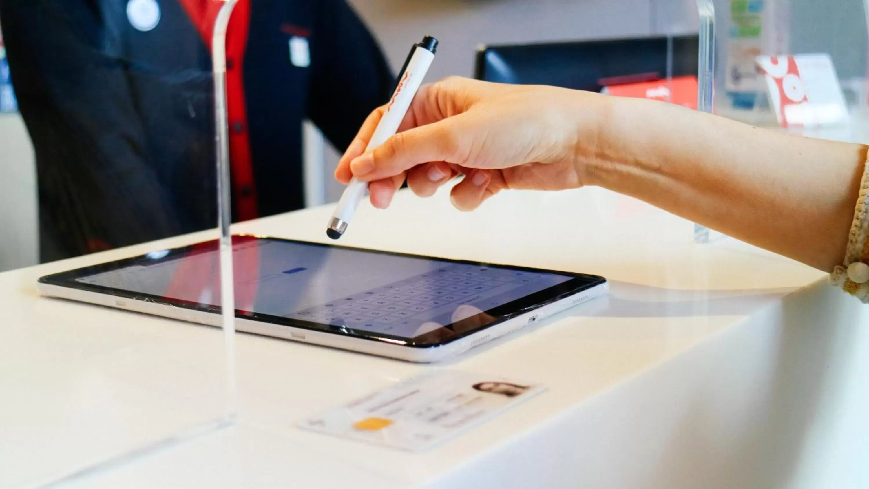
- Give me the direct distance from the tablet located at (334, 296) to the stylus pen located at (387, 128).
- I get 11.0 centimetres.
- What depth would a depth sensor at the camera report for the tablet?
- Somewhere near 54.8 centimetres.
- whether the point at (91, 128) is farther from the viewer than the point at (249, 384)
- Yep.
- What's the camera depth reading for the stylus pen?
- Close to 62.1 centimetres.
- Measure how far the point at (790, 315) and the point at (91, 128) are from each other.
- That's roughly 32.8 centimetres.
